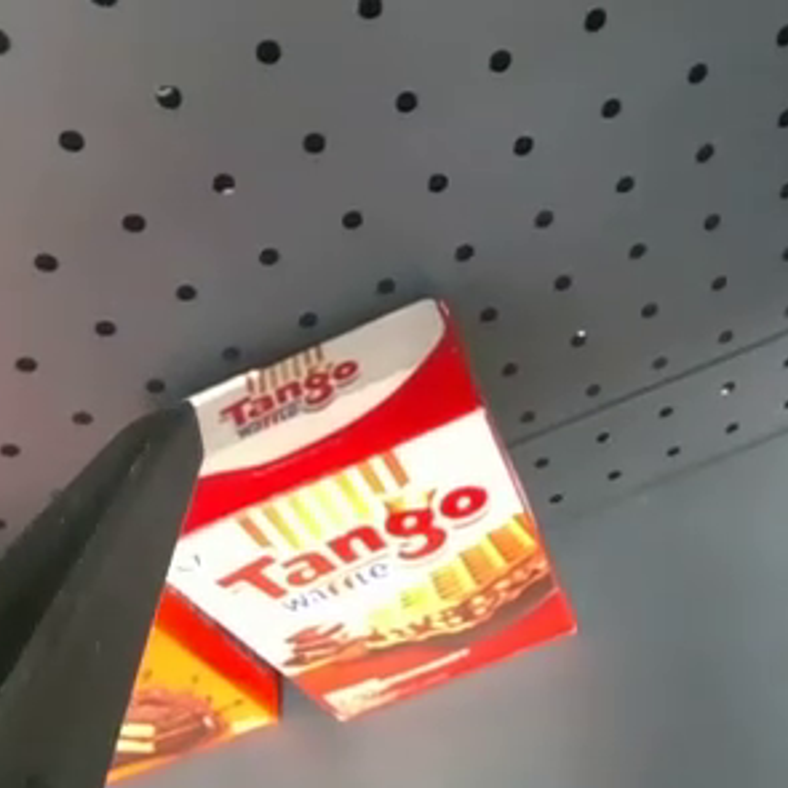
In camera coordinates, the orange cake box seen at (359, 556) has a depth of 25 centimetres.
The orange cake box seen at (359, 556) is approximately 10 centimetres in width.
